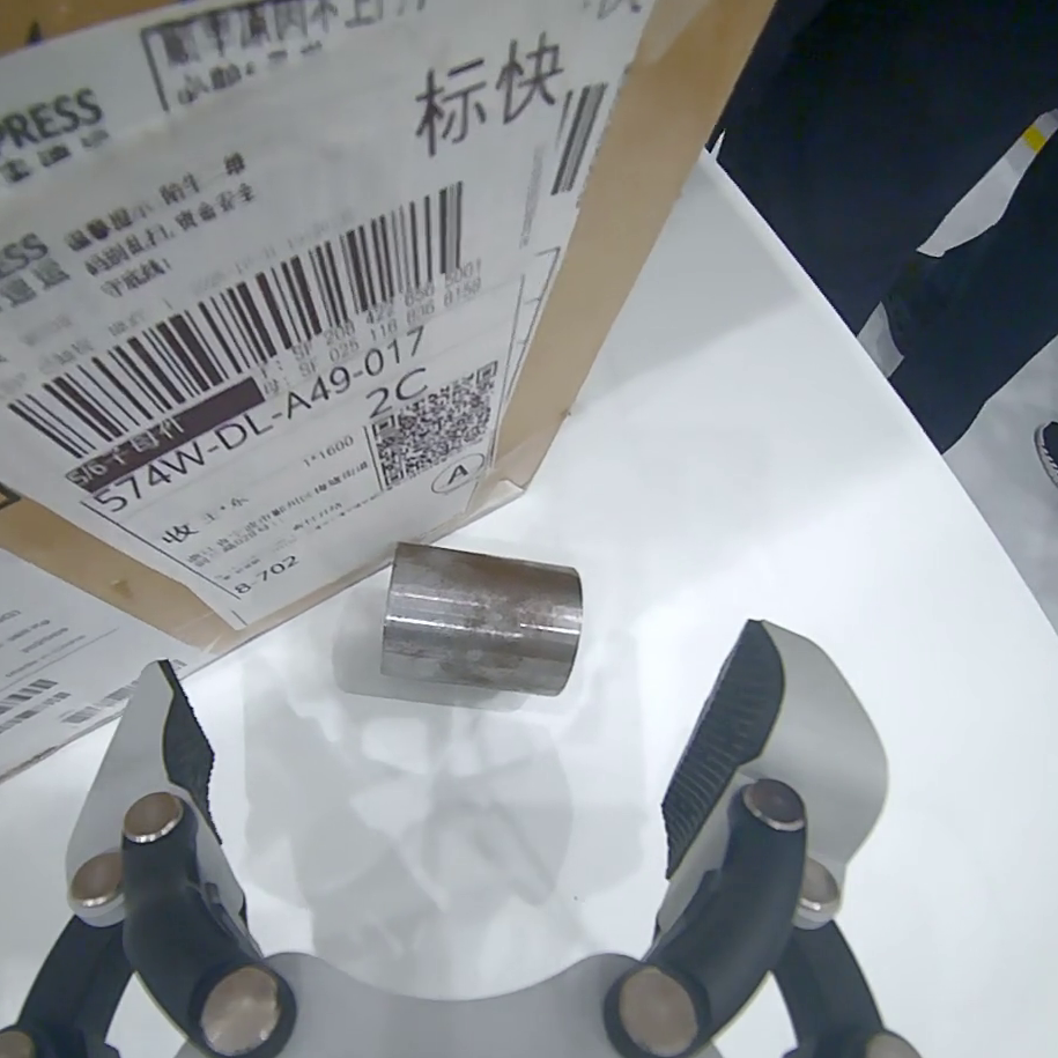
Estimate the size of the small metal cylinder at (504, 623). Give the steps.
Real size: about 4.9 cm
Edges: (387, 608), (579, 634)
Apparent size = sqrt((579 - 387)^2 + (634 - 608)^2) = 194 px
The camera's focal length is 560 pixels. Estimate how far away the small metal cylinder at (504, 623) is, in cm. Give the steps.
Distance = focal length * real size / apparent size = 560 * 4.9 / 194 = 14.1 cm
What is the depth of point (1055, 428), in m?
0.976
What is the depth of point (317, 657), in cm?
16.3
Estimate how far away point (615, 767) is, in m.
0.164
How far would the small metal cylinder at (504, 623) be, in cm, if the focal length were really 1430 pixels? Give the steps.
Distance = focal length * real size / apparent size = 1430 * 4.9 / 194 = 36.1 cm
